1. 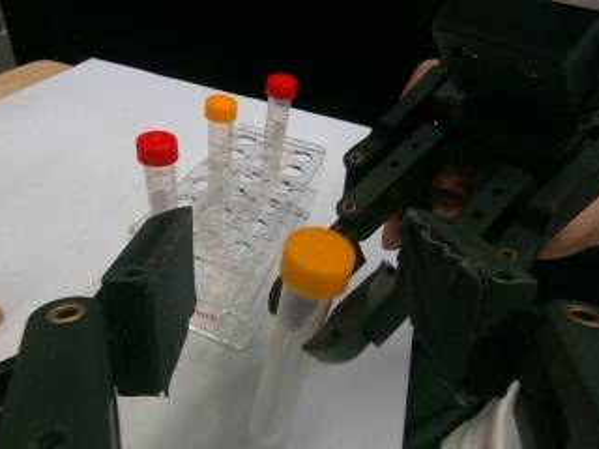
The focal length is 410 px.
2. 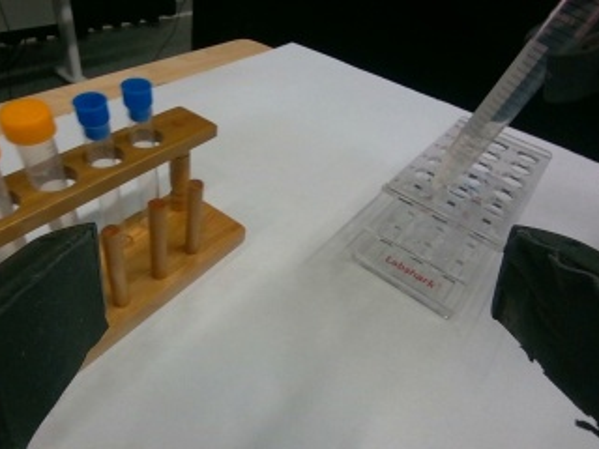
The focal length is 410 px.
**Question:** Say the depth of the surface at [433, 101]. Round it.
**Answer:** 0.58 m

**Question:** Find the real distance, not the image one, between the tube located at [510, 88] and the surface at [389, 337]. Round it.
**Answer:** 0.16 m

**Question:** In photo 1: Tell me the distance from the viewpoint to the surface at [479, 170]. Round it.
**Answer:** 0.16 m

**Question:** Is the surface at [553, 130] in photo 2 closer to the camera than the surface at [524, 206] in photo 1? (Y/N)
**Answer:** N

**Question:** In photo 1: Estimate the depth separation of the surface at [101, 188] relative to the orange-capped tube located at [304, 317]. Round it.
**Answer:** 0.23 m

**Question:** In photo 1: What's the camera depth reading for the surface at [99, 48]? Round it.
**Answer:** 1.18 m

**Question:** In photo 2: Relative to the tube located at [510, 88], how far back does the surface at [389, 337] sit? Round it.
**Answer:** 0.07 m

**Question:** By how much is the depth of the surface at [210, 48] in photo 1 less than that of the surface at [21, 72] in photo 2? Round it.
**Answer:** 0.65 m

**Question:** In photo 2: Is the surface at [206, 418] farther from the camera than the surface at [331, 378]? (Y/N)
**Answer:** N

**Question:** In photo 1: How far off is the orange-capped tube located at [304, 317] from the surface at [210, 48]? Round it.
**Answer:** 1.01 m

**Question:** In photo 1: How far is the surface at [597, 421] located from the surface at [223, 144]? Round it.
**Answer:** 0.25 m

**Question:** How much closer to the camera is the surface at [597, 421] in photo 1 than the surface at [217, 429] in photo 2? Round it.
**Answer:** 0.16 m

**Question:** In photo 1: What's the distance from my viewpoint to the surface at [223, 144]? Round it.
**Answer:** 0.27 m

